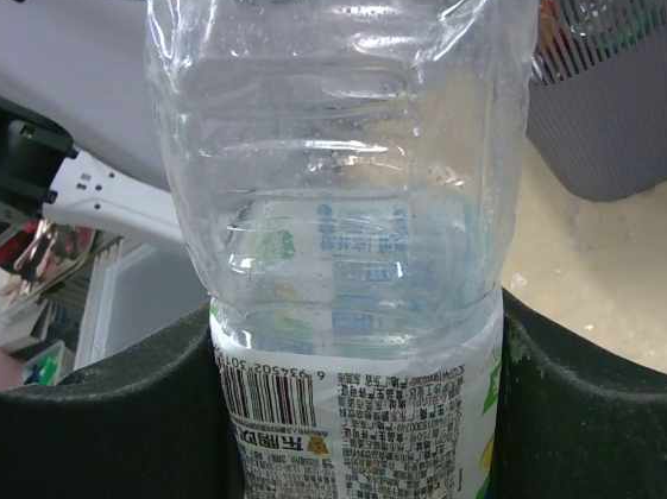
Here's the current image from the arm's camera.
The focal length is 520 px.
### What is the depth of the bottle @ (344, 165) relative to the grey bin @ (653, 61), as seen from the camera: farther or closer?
Closer.

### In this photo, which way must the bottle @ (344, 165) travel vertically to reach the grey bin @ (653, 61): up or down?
Up.

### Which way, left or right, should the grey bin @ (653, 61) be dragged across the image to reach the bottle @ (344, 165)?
Left.

